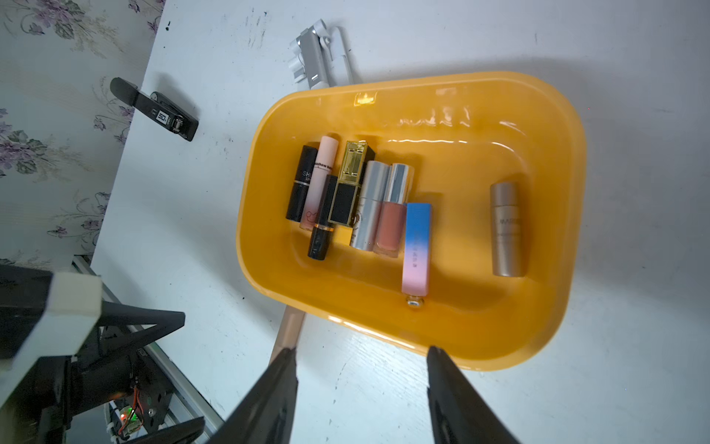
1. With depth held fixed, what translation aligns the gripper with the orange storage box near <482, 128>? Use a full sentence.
To aim the arm at the orange storage box near <482, 128>, jog it 0.096 m right and 0.061 m up.
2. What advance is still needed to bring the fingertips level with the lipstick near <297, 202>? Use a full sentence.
To be level with the lipstick near <297, 202>, the gripper must still advance 0.175 m.
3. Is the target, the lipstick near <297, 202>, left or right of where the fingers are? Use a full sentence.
Aligning the TCP with the lipstick near <297, 202> requires a shift to the left.
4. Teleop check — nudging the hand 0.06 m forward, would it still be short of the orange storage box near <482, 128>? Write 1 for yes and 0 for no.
1
